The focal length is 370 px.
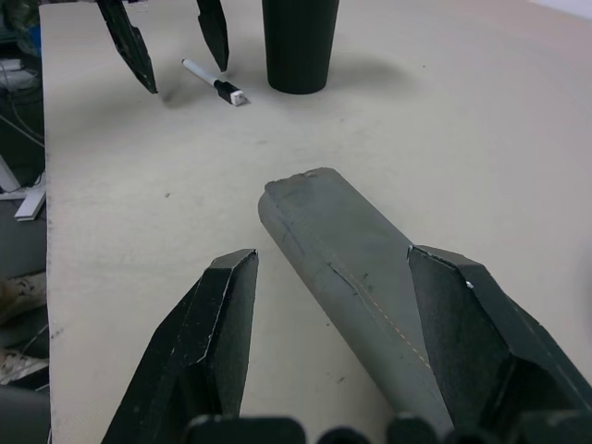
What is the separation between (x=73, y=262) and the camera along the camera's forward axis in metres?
0.193

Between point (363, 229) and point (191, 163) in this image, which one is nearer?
point (363, 229)

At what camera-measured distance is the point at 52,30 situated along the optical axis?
43.6cm

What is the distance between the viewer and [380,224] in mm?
178

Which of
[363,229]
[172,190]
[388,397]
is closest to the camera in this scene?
[388,397]

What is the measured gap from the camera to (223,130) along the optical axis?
0.286 metres

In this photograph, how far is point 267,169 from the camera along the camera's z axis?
0.830 feet

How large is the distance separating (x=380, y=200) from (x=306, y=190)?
6.6 centimetres

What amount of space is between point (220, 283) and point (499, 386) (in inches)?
2.17

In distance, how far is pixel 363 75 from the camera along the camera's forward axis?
366mm

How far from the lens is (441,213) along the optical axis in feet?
0.741

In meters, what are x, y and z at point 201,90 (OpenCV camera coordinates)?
(-0.083, -0.121, 0.333)

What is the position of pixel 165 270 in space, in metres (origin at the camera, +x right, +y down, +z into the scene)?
(-0.066, 0.026, 0.192)

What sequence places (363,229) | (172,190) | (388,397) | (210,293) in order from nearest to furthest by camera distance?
(210,293)
(388,397)
(363,229)
(172,190)

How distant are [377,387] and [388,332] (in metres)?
0.031

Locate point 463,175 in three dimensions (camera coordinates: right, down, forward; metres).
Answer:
(0.121, -0.032, 0.254)

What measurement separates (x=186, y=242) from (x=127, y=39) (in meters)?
0.162

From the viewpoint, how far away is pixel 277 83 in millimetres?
333

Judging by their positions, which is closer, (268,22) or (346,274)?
(346,274)

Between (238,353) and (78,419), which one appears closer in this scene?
(238,353)

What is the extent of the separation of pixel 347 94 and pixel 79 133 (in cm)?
22.8

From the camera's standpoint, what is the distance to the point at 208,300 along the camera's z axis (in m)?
0.072

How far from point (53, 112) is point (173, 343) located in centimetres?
31.6
